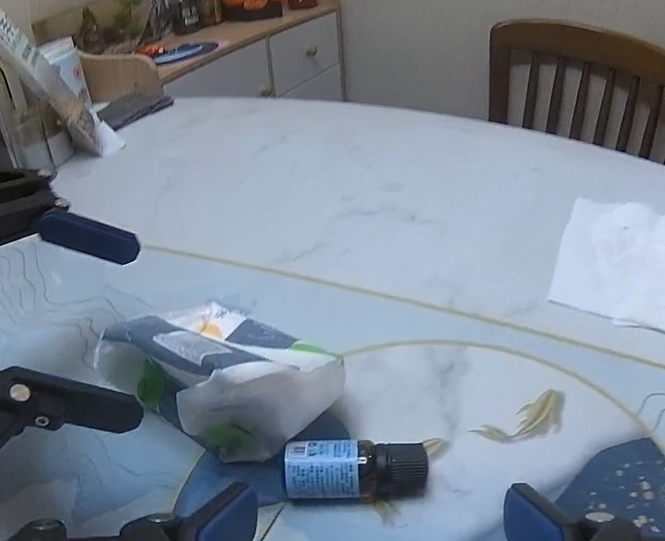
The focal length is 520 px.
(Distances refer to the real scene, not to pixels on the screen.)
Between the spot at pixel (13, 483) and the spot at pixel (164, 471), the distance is 10 centimetres.
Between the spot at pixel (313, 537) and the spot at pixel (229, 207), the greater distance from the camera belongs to the spot at pixel (229, 207).
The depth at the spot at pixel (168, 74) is 75 centimetres.
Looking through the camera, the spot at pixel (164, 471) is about 24 centimetres away.
